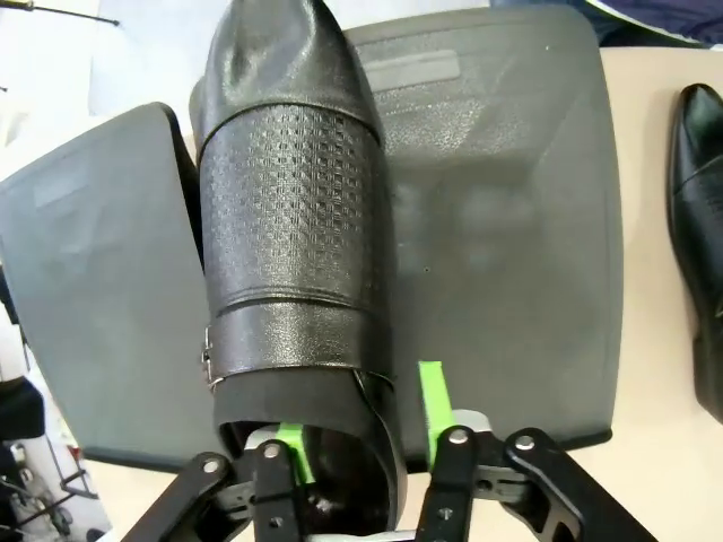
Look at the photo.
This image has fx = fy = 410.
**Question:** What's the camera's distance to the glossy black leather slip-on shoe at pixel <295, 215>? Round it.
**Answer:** About 12cm

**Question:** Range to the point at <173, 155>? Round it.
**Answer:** About 20cm

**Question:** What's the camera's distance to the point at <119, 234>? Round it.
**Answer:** About 22cm

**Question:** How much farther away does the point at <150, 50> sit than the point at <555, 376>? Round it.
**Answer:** About 111cm

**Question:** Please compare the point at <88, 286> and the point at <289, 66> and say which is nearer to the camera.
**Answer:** The point at <289, 66>

